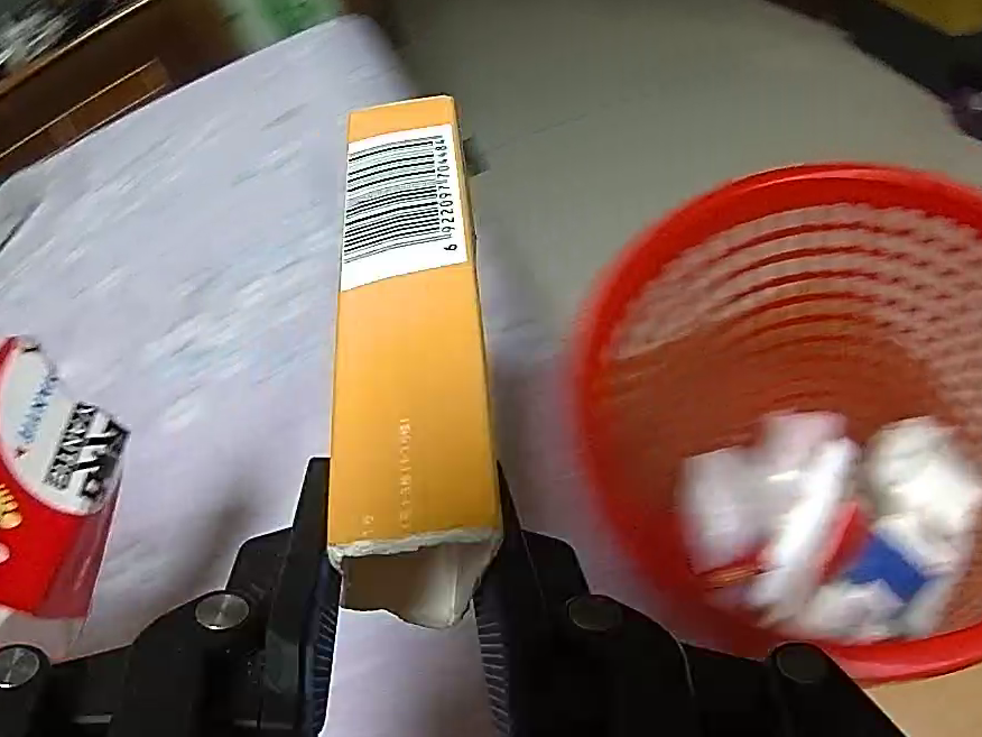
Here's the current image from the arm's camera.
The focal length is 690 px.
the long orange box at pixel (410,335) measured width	0.9 inches
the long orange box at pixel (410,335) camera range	4.2 inches
